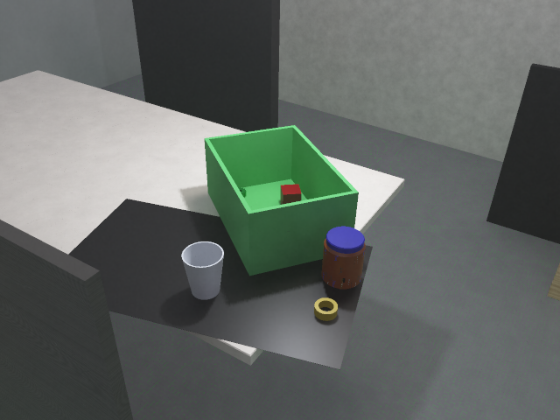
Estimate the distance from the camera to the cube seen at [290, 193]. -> Its depth is about 1.39 meters.
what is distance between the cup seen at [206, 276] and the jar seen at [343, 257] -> About 0.29 meters apart.
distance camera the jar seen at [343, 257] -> 1.10 meters from the camera.
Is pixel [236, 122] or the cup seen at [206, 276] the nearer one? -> The closer one is the cup seen at [206, 276].
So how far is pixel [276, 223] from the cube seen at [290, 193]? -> approx 0.26 meters
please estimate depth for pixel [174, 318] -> Somewhere near 1.08 meters.
